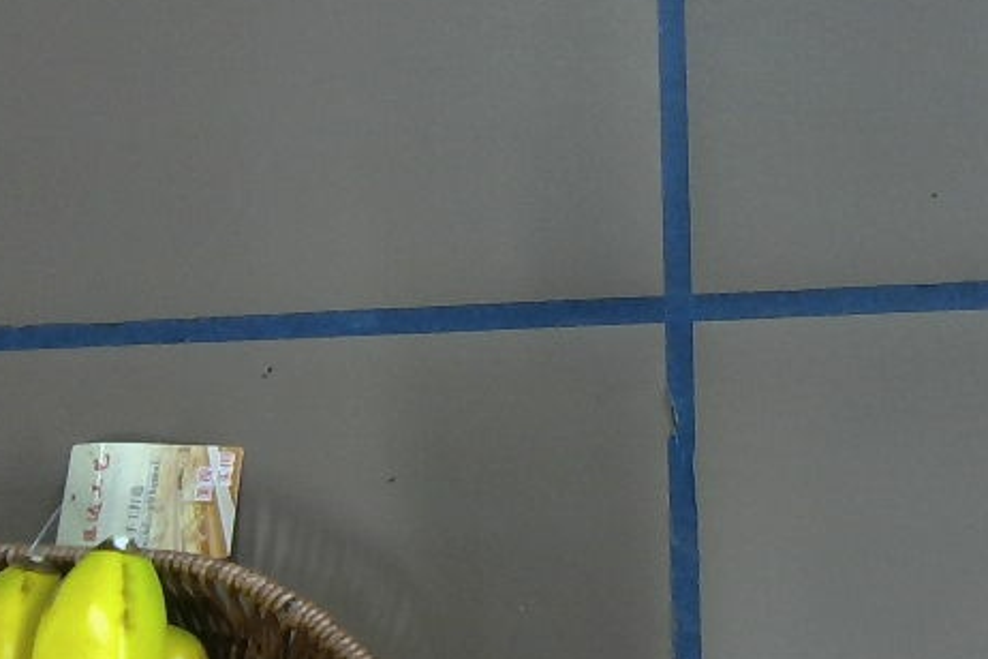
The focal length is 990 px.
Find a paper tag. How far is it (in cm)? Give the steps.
Location: (157, 495)
Edges: (64, 488), (235, 502)
Apparent size = sqrt((235 - 64)^2 + (502 - 488)^2) = 172 px
Actual size ≈ 6.9 cm
Distance from the camera = focal length * actual size / apparent size = 990 * 6.9 / 172 = 39.7 cm
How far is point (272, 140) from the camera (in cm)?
39.1
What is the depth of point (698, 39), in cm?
37.1
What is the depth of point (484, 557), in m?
0.36
